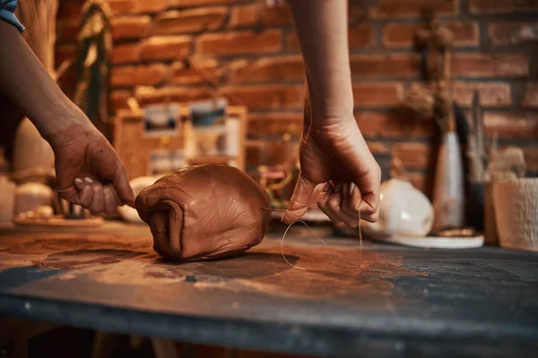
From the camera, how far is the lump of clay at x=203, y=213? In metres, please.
~0.707 metres.
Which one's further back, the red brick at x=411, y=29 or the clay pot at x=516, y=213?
The red brick.
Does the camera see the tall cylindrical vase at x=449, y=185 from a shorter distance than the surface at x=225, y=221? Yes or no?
No.
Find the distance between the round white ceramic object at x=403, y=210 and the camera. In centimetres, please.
~91.8 centimetres.
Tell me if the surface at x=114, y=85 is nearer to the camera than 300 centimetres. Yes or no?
Yes.
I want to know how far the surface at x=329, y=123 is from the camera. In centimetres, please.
~63.6 centimetres.
